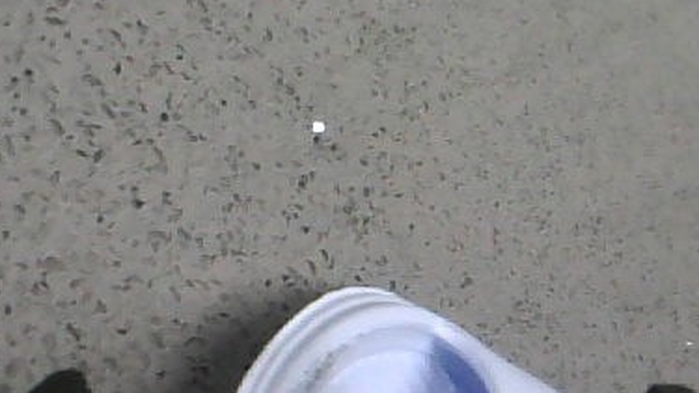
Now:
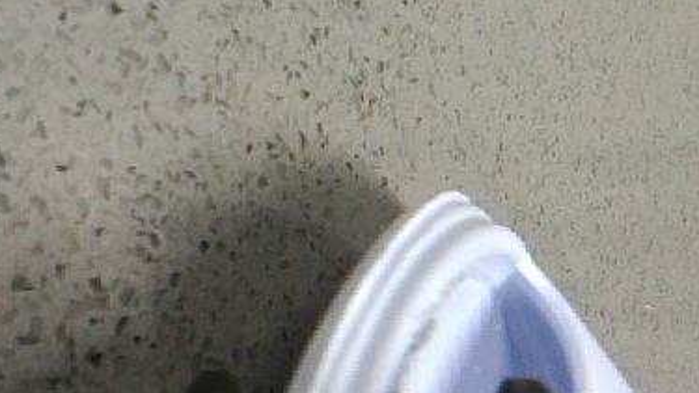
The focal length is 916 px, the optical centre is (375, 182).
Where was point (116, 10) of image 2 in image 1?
[139, 204]
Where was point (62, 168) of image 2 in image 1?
[123, 332]
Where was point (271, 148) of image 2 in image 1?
[286, 279]
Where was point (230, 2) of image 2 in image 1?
[226, 174]
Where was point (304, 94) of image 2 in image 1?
[304, 229]
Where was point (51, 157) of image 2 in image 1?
[112, 325]
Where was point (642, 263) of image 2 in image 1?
[671, 304]
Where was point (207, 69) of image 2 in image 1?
[220, 230]
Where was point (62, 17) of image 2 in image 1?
[100, 220]
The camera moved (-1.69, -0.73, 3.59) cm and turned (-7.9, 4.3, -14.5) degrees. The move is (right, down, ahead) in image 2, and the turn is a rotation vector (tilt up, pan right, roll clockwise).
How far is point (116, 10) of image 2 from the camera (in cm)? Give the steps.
Same point in image 1: (139, 204)
Lens distortion: small
With the camera's turn undone = (139, 204) rotated by (7.9, -4.3, 14.5) degrees = (80, 7)
Disparity in x = 80 - 116 = -36 px
Pixels from centre = 80 - 375 = -295 px
Depth = (focal length * move right - pixels from centre * move ahead) / disparity = (916 * (-1.69) - (-295) * 3.59) / (-36) = (-1548.04 - (-1059.05)) / (-36) = -488.99 / (-36) = 13.6 cm
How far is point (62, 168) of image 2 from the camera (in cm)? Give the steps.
Same point in image 1: (123, 332)
Lens distortion: small
With the camera's turn undone = (123, 332) rotated by (7.9, -4.3, 14.5) degrees = (36, 130)
Disparity in y = 130 - 168 = -38 px
Pixels from centre = 130 - 182 = -52 px
Depth = (focal length * move down - pixels from centre * move ahead) / disparity = (916 * (-0.73) - (-52) * 3.59) / (-38) = (-668.68 - (-186.68)) / (-38) = -482 / (-38) = 12.7 cm
